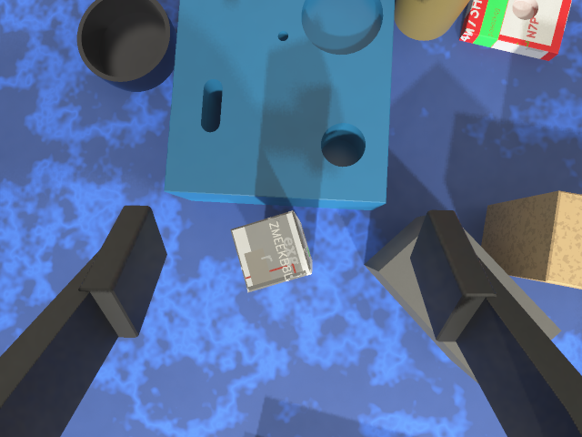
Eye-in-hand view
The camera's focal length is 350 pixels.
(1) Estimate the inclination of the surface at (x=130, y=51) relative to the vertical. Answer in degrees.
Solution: 90°
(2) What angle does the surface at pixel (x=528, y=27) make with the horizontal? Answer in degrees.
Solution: 0°
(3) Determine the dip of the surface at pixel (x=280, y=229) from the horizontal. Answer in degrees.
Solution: 0°
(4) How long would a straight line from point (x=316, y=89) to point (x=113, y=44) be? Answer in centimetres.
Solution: 17 centimetres
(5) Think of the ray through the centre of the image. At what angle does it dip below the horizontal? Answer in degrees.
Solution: 85°
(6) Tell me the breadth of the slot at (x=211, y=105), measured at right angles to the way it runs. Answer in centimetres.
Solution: 1 centimetre
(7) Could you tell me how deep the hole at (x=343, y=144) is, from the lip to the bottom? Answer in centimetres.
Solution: 3 centimetres
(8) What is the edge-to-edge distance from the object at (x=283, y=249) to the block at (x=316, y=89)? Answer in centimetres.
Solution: 1 centimetre
